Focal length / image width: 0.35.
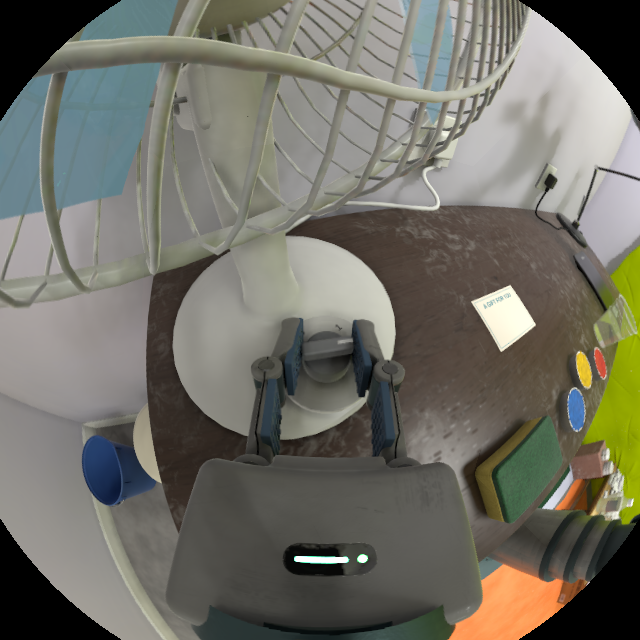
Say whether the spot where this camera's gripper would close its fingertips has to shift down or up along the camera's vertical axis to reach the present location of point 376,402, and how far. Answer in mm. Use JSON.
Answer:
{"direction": "down", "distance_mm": 19}

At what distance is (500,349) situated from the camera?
192mm

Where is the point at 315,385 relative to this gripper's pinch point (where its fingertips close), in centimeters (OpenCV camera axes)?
(-0.7, 2.6, 0.8)

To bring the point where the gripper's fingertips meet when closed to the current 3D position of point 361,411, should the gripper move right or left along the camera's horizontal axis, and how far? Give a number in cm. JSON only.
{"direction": "right", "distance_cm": 2.9}

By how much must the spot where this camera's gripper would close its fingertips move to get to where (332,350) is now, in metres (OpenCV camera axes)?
(0.003, 0.001, -0.008)

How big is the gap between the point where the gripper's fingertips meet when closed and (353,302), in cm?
6.6

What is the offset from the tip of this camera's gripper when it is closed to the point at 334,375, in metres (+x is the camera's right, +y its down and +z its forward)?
(0.004, 0.017, -0.002)

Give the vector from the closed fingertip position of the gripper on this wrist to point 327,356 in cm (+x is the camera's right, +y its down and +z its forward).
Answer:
(0.0, 0.5, -0.3)

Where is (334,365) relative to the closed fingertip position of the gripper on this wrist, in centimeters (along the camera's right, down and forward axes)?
(0.4, 1.1, -0.1)

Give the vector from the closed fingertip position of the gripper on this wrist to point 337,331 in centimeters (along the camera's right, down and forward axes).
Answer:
(0.8, -0.8, 2.7)

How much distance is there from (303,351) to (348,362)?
0.03 m

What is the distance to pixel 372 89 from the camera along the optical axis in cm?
1.9

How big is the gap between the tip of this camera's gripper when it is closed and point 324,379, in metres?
0.02

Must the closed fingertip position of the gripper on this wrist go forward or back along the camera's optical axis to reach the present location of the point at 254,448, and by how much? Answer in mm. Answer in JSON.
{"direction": "back", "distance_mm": 64}

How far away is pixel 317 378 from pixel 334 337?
0.092ft

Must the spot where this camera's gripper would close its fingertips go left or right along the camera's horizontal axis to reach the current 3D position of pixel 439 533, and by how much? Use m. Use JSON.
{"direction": "right", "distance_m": 0.022}

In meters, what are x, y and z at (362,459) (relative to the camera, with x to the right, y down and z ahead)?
(0.012, 0.039, 0.055)

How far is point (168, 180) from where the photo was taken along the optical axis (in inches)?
6.63

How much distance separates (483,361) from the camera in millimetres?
188

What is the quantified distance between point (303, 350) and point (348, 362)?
0.03m
